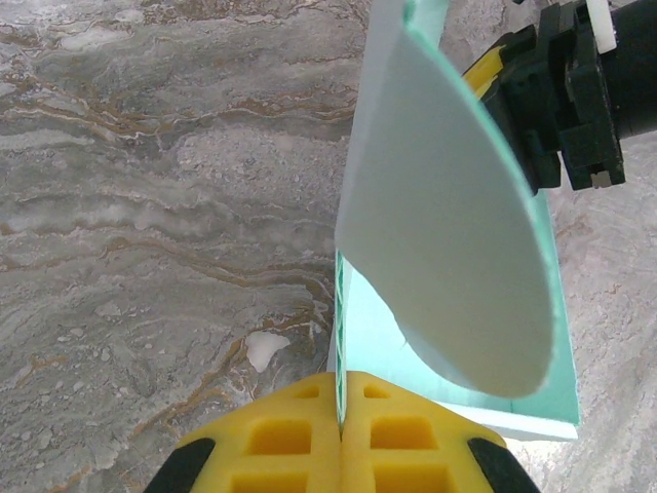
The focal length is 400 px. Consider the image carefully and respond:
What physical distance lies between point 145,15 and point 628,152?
39.1 centimetres

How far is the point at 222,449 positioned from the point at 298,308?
0.504 ft

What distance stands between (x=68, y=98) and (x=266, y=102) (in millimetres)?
115

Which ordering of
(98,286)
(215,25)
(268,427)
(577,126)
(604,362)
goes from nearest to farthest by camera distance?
(268,427)
(577,126)
(98,286)
(604,362)
(215,25)

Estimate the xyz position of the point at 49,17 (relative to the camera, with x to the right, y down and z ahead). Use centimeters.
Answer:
(-17.7, -14.3, 24.8)

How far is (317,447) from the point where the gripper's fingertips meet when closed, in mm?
33

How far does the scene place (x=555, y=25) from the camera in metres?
0.182

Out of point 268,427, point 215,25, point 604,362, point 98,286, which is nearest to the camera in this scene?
point 268,427

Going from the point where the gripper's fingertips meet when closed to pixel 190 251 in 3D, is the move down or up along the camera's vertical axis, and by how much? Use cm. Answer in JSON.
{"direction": "up", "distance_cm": 3.3}

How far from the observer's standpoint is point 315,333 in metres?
0.211

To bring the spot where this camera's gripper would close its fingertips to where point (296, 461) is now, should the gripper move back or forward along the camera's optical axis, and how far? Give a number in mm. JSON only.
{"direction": "back", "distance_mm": 35}

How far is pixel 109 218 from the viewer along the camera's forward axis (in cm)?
20.8

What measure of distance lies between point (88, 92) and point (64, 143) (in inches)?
1.48

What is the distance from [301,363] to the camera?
20.3 centimetres

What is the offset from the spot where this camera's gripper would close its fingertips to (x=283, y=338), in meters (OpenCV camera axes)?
(-0.027, 0.012, 0.113)

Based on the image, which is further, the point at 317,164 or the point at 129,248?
the point at 317,164

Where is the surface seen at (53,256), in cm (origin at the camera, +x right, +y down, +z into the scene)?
(-13.6, 0.4, 19.4)

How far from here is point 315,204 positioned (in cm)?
24.2

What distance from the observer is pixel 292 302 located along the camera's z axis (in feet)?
0.704

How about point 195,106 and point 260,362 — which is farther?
point 195,106

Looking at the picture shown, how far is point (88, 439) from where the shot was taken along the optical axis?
0.169 m

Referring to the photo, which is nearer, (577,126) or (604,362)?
(577,126)

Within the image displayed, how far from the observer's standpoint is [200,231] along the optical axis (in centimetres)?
21.8

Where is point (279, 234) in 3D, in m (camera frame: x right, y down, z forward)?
(-0.030, -0.007, 0.229)

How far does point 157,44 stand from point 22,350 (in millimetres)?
199

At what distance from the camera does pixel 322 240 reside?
0.768ft

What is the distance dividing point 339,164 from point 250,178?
0.057 m
